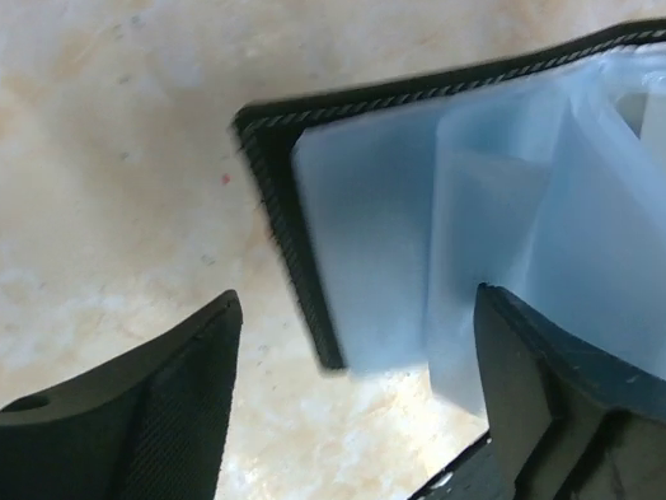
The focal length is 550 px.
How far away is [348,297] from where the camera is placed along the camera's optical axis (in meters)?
0.14

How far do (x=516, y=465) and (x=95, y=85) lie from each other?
16.9 cm

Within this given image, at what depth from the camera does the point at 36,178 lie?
18.4cm

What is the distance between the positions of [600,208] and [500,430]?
57 mm

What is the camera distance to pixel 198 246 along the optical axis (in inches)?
8.43

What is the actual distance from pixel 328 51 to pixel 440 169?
11.6cm

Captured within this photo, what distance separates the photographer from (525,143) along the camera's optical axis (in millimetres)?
121

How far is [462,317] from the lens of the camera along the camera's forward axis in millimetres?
149

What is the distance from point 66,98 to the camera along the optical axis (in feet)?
0.60

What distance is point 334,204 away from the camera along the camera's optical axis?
124 mm

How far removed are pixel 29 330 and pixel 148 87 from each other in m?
0.09

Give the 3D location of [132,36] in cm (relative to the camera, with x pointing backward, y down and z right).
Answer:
(-18.6, -7.2, -6.7)

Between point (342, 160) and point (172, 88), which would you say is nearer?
point (342, 160)

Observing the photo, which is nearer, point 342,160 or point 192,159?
point 342,160

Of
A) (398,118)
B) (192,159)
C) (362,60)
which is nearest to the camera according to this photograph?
(398,118)

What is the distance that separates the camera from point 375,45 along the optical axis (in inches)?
8.89

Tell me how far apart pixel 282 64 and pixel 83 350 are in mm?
129

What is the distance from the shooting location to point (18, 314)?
0.19 metres

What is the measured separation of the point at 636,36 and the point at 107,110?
6.31 inches

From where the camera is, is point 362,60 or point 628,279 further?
point 362,60

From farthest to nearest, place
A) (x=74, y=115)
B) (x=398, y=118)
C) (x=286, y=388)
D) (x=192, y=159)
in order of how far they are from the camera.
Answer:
1. (x=286, y=388)
2. (x=192, y=159)
3. (x=74, y=115)
4. (x=398, y=118)

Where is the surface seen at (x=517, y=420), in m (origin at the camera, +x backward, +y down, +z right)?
(-0.109, 0.034, 0.037)

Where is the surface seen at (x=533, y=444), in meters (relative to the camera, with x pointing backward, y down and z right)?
(-0.100, 0.036, 0.037)
